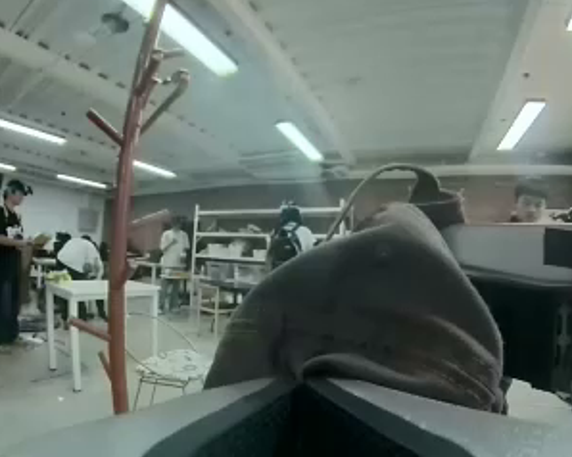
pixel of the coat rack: (125,217)
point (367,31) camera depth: 2.07 m
